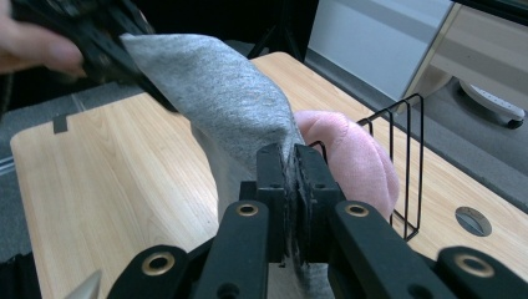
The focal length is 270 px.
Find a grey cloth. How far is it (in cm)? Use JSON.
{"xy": [218, 94], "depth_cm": 11.4}
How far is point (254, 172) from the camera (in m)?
0.12
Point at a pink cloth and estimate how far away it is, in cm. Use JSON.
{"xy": [348, 155], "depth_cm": 22.4}
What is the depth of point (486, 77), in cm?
114.2
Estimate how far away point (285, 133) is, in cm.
11.4
